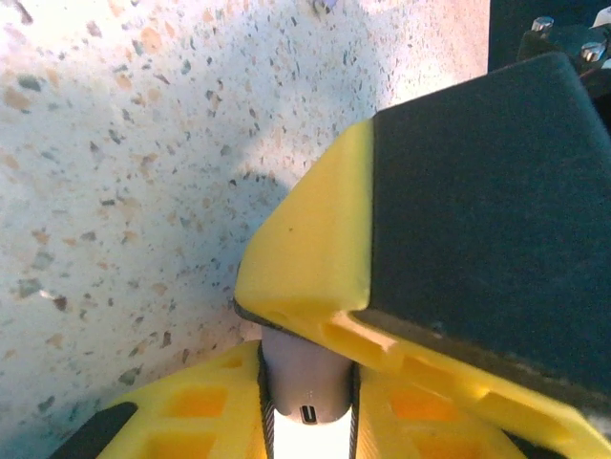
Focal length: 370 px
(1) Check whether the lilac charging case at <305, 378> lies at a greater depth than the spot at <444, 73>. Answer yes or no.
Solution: no
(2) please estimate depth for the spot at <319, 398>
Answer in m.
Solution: 0.076m
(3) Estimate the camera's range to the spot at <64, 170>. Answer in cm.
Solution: 6.2cm
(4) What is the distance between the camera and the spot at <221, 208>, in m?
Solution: 0.093m
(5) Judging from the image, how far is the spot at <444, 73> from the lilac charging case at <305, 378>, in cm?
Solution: 27.1cm
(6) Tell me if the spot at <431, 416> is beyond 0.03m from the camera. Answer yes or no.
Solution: yes
